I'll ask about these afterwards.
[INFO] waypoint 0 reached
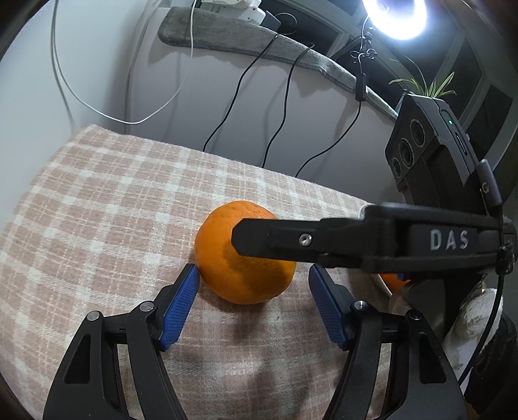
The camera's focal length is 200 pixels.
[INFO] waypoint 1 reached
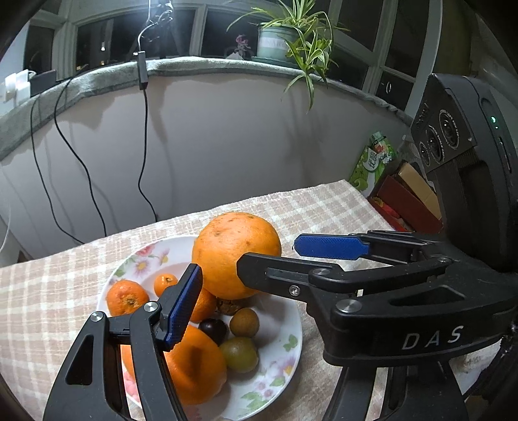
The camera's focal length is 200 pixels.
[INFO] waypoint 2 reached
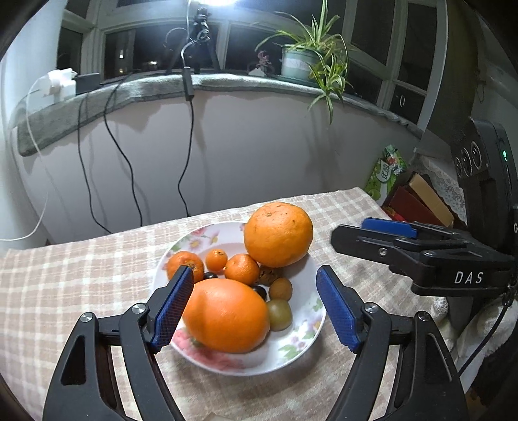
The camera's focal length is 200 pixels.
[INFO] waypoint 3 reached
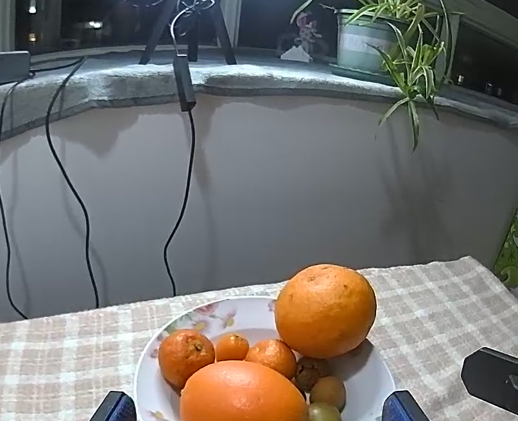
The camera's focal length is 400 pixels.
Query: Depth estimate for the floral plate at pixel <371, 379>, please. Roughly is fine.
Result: 257 mm
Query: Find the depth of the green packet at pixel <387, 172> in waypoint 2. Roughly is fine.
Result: 671 mm
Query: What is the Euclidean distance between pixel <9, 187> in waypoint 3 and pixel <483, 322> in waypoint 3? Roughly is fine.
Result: 584 mm
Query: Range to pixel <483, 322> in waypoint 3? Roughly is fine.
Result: 370 mm
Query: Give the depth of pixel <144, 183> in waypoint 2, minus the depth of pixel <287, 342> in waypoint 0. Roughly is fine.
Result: 269 mm
